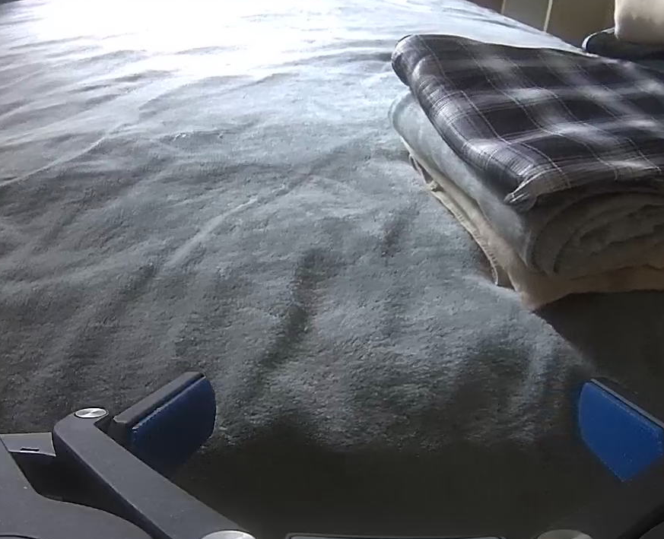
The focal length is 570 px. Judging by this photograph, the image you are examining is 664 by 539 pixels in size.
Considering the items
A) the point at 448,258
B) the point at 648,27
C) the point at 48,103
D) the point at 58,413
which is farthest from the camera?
the point at 48,103

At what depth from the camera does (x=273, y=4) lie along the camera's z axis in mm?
1070

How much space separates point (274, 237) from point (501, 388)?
174 mm

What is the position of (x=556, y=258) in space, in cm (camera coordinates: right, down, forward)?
(12.3, -0.6, 29.7)

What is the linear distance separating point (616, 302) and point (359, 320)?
0.165 m

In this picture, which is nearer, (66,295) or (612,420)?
(612,420)

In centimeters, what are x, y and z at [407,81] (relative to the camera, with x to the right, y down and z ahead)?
(5.5, -14.1, 41.1)

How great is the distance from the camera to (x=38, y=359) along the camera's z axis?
0.899ft

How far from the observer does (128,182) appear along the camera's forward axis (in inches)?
17.05

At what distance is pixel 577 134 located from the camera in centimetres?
31.1

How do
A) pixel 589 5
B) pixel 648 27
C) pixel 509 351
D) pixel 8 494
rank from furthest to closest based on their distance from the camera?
pixel 589 5, pixel 648 27, pixel 509 351, pixel 8 494

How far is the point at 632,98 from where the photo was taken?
37.4cm

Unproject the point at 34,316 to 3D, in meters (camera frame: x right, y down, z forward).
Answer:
(-0.173, 0.028, 0.298)

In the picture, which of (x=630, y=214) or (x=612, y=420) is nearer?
(x=612, y=420)

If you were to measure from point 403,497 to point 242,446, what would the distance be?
76 millimetres

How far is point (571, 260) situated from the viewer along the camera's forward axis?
12.10 inches

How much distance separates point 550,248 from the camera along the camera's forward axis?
295 mm

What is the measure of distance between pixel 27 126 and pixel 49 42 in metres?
0.395

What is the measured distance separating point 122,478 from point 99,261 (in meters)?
0.295

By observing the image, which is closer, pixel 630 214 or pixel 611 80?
pixel 630 214

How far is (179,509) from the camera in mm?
72

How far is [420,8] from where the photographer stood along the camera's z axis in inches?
45.70

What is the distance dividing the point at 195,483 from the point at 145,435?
0.145 m
